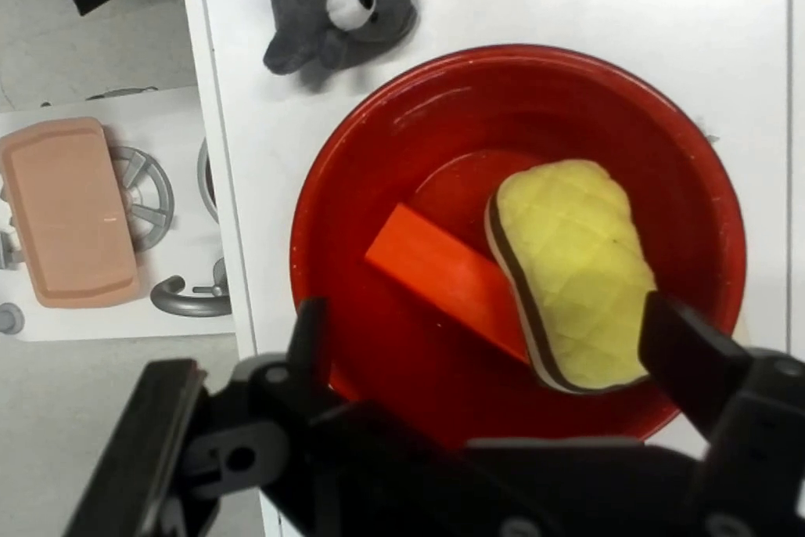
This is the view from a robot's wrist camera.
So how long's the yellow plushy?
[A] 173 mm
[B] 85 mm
[B]
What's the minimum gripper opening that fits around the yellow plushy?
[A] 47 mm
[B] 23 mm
[A]
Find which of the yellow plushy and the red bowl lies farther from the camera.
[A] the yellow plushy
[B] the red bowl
[B]
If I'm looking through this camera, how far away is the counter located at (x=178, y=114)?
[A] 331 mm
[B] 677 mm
[B]
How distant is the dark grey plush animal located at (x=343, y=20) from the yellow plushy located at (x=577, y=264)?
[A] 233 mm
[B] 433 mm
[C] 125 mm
[C]
